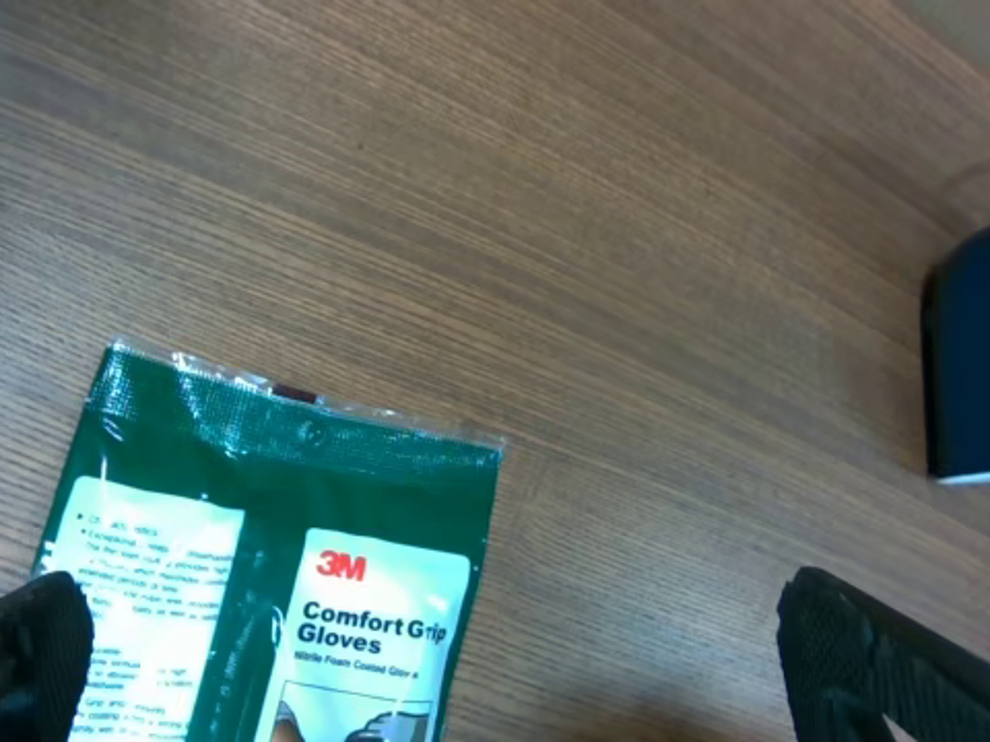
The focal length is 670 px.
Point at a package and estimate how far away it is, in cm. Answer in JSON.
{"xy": [265, 534], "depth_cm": 21.1}
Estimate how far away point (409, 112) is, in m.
0.25
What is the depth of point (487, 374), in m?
0.25
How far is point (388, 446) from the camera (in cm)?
23.4
